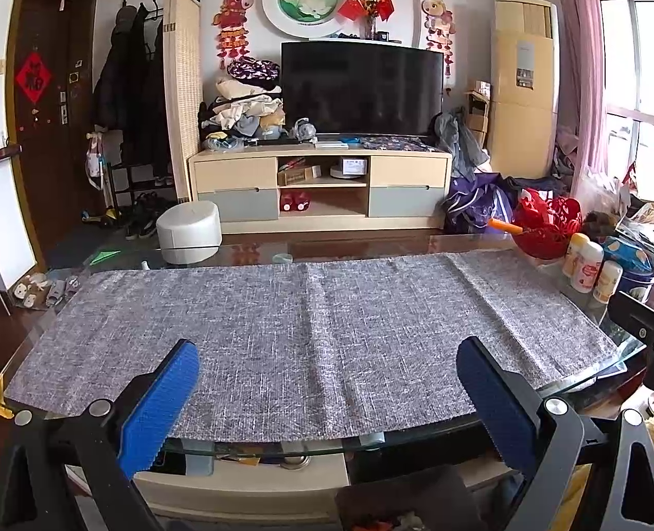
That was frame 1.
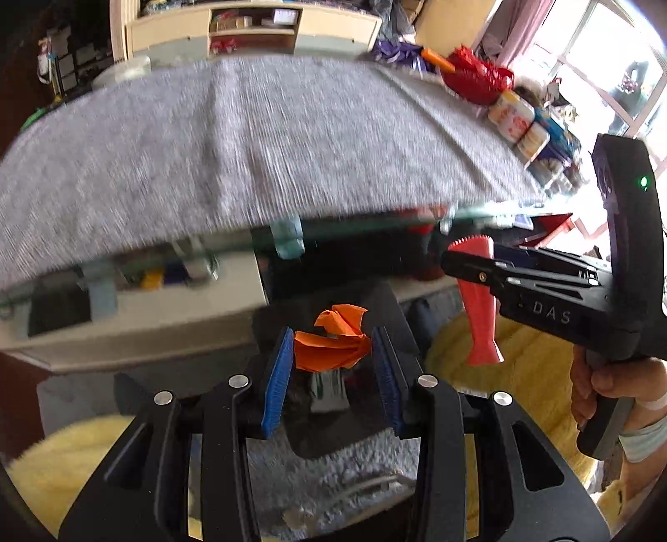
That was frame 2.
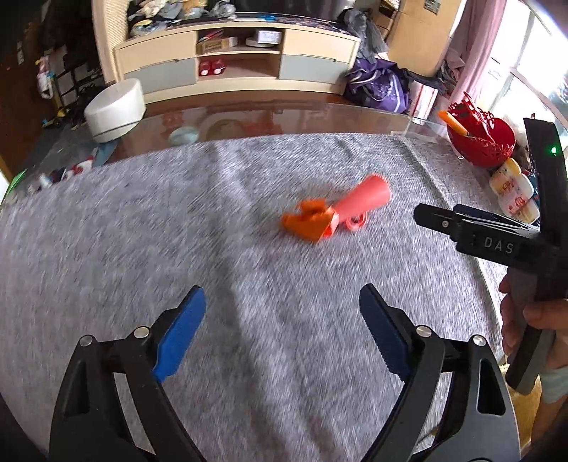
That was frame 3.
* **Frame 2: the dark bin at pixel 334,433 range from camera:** 249 mm
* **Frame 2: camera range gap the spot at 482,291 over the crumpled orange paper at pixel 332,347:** 30 mm
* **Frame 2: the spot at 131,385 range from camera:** 361 mm
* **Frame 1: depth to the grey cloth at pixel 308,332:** 465 mm
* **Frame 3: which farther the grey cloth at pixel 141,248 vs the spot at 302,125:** The spot at 302,125
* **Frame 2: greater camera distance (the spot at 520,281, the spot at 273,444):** The spot at 273,444
